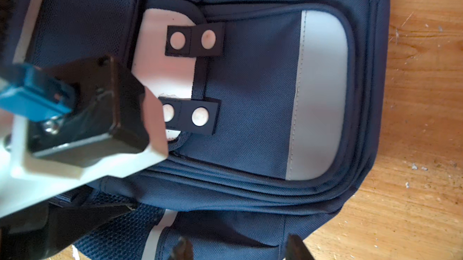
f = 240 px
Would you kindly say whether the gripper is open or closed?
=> Open
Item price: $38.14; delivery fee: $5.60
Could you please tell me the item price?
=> $38.14
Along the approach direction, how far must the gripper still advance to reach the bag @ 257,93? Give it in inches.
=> 3.7 inches
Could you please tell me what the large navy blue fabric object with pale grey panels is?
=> A bag, likely a backpack
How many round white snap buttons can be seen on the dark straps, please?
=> Four
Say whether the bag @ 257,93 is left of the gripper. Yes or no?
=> no
